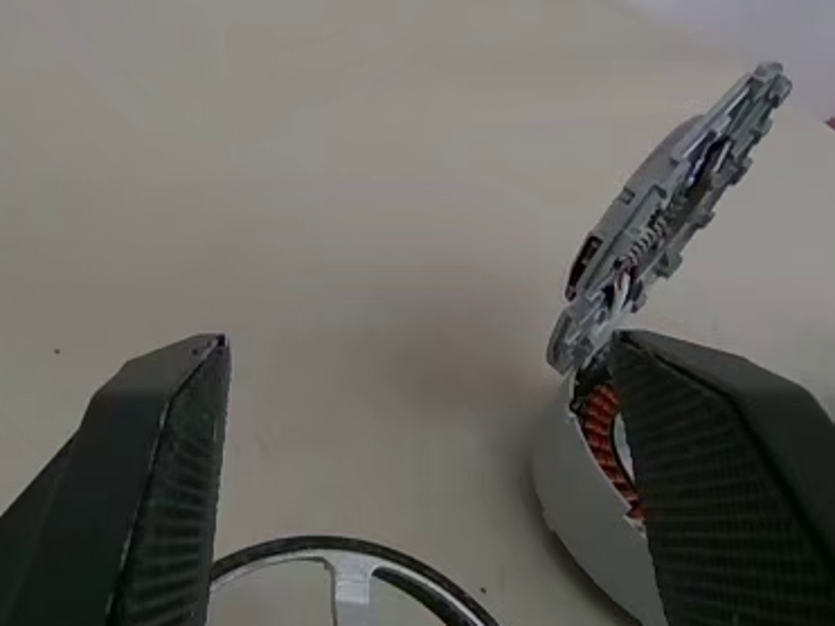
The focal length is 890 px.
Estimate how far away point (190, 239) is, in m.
0.279
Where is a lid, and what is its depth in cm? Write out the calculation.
Pixel: (671, 192)
Edges: (553, 363), (765, 64)
Size in the image = sqrt((765 - 553)^2 + (363 - 64)^2) = 367 px
Actual size ≈ 8.7 cm
Distance from the camera = focal length * actual size / size in the image = 890 * 8.7 / 367 = 21.1 cm
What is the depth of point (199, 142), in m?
0.328
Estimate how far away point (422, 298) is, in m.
0.296
